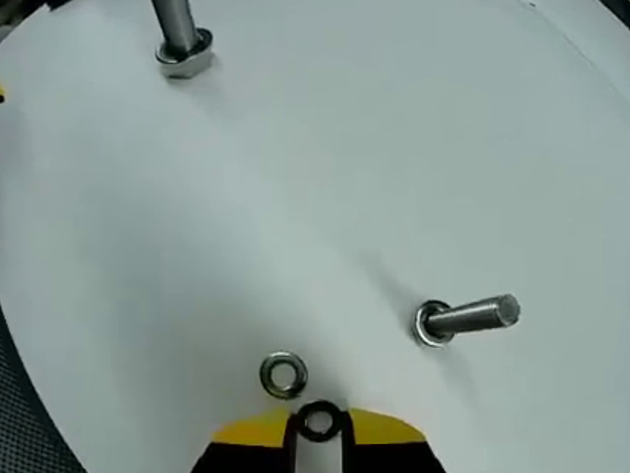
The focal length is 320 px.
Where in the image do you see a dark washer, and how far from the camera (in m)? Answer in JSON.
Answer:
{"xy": [319, 421], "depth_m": 0.117}

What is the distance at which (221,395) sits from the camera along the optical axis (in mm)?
119

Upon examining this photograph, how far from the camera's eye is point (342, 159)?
6.19 inches

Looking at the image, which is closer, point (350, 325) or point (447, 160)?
point (350, 325)

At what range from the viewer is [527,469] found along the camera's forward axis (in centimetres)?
10.9

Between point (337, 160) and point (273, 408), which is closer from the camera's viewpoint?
point (273, 408)

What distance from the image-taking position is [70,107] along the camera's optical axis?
170 mm

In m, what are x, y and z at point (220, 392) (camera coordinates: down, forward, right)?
(0.065, 0.119, -0.040)

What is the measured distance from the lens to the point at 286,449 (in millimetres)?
75

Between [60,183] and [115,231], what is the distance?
2.48 inches

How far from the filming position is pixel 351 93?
0.566ft

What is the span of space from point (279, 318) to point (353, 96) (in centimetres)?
12.7

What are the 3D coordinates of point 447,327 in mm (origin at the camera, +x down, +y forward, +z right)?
(32, 107, 49)

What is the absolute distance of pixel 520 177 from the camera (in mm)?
163

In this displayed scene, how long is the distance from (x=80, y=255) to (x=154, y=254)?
0.048m

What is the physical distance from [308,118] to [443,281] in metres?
0.108

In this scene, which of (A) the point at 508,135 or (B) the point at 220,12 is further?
(B) the point at 220,12

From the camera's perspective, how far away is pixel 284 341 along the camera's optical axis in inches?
5.05
